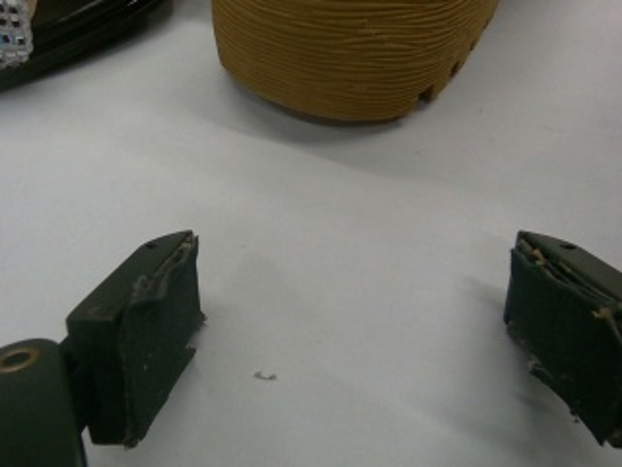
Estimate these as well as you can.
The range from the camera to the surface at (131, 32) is 17.5 cm.
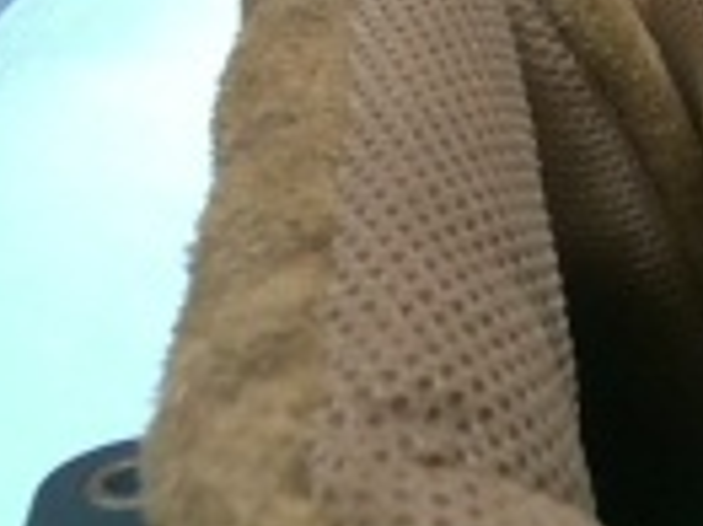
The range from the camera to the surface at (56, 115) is 33.1 cm.
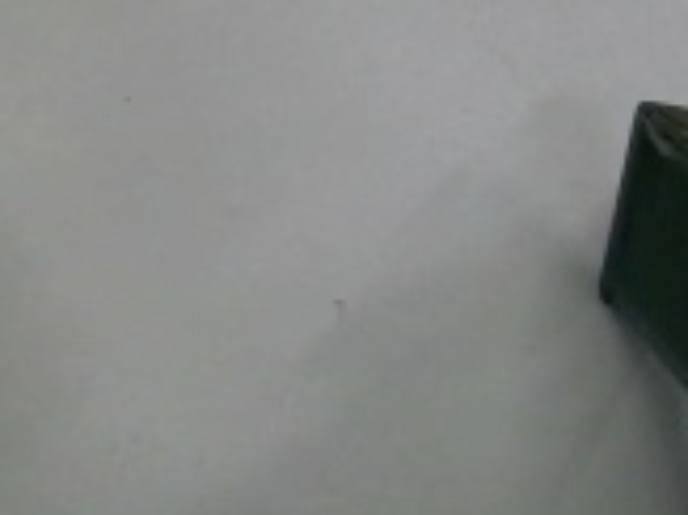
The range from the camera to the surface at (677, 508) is 10.3 cm.
